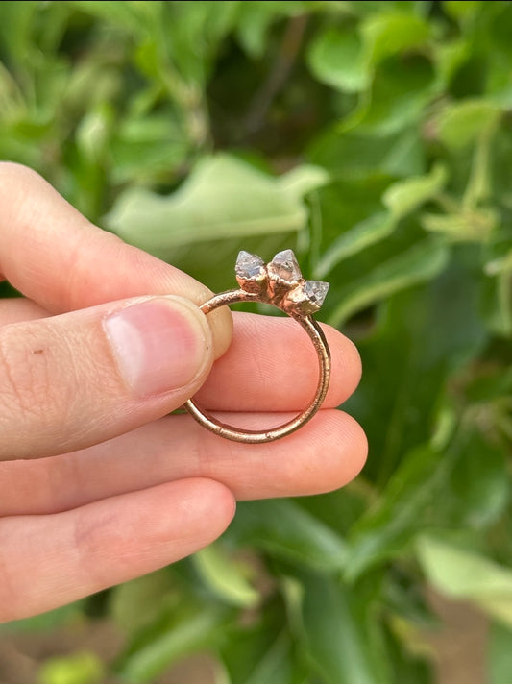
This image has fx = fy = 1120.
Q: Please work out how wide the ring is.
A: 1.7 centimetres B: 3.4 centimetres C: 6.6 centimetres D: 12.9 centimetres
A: A
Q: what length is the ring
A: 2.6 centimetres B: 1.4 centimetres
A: A
